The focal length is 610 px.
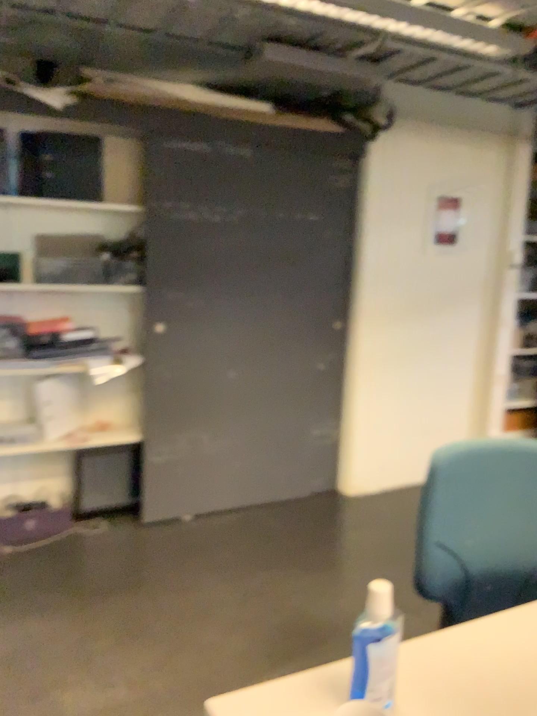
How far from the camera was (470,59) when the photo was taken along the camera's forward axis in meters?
2.02

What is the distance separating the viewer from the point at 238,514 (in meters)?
3.44

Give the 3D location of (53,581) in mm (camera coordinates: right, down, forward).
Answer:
(-943, 984, 2652)

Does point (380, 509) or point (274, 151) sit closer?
point (274, 151)

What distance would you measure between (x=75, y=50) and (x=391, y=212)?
6.48 feet

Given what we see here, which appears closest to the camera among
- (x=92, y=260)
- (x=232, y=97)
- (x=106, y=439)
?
(x=232, y=97)

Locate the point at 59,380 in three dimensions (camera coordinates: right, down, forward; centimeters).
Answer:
(-109, 13, 315)

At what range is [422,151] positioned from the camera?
11.9 feet

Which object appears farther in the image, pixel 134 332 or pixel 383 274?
pixel 383 274

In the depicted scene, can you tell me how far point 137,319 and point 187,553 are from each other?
1279mm

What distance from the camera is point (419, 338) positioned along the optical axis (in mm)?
3863

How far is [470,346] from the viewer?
4.07 metres

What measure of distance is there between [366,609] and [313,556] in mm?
1905

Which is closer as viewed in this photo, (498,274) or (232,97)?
(232,97)

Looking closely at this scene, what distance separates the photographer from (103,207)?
3076 mm

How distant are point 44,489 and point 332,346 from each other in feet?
5.92

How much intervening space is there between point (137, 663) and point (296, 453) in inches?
66.6

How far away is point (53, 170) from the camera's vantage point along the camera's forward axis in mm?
2902

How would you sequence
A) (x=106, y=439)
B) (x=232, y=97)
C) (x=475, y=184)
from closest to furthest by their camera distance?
(x=232, y=97) → (x=106, y=439) → (x=475, y=184)

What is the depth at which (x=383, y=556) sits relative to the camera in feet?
9.98

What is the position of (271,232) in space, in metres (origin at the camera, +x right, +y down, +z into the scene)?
(0.01, -0.67, 3.32)

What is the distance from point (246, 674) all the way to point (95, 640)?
1.93ft

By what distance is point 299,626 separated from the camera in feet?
7.87
